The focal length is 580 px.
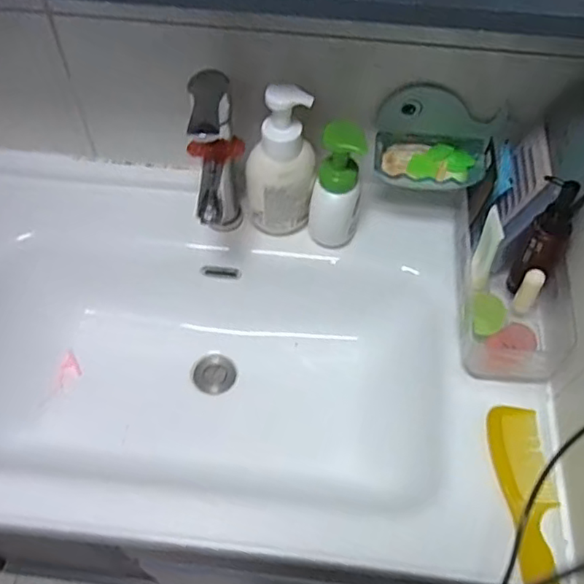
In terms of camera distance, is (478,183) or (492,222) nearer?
(492,222)

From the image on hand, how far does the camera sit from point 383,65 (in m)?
0.70

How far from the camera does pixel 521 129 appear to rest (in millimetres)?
717

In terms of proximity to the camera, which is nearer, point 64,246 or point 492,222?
point 492,222

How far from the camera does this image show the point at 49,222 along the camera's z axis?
2.579ft

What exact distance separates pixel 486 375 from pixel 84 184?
1.920ft

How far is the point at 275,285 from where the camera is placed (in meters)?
0.84

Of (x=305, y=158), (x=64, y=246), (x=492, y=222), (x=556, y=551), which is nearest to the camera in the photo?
(x=556, y=551)

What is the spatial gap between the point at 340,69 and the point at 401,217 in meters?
0.20

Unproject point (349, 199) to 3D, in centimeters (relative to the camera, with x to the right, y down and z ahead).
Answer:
(7.1, -11.2, 73.4)

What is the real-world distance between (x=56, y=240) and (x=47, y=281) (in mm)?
58

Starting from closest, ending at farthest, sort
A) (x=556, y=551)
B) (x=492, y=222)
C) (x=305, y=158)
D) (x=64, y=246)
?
(x=556, y=551) < (x=492, y=222) < (x=305, y=158) < (x=64, y=246)

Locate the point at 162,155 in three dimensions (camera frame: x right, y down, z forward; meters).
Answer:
(-0.185, -0.190, 0.840)

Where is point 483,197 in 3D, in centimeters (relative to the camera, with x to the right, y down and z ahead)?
(22.9, -11.0, 71.3)

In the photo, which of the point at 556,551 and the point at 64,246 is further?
the point at 64,246

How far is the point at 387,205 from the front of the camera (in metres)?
0.81

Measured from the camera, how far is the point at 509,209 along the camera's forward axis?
68.9 centimetres

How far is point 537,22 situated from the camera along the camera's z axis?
507mm

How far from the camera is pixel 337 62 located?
27.78 inches

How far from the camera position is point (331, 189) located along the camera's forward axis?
0.72m

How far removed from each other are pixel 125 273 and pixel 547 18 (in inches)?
23.05

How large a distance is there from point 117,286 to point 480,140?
1.702ft

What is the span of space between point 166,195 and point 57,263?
177mm
